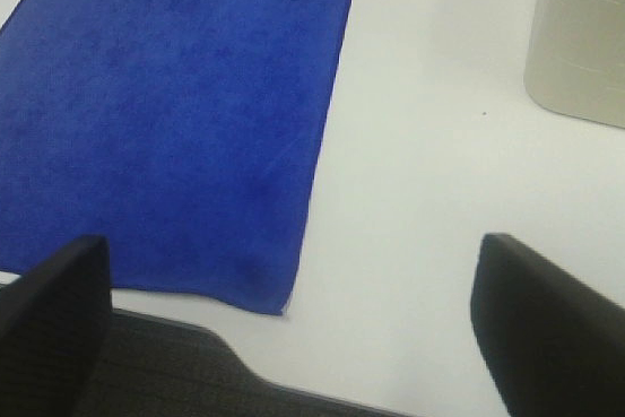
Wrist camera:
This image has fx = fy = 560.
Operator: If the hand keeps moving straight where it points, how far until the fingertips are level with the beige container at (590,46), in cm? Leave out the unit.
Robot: 29.9
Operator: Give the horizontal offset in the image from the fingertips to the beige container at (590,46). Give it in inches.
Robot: right by 8.8
